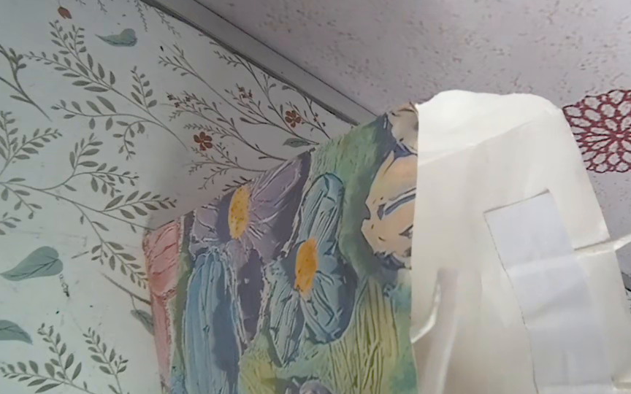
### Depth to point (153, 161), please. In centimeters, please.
38.8 cm.

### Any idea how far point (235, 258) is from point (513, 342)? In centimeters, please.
14.8 cm.

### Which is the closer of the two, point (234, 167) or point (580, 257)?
Point (580, 257).

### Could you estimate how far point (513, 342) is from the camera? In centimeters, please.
24.7 cm.

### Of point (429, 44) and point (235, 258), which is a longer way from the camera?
Point (429, 44).

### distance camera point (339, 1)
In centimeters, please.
42.6 cm.

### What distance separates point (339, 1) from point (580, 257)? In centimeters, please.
29.7 cm.

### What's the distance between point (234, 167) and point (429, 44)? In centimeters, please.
20.7 cm.

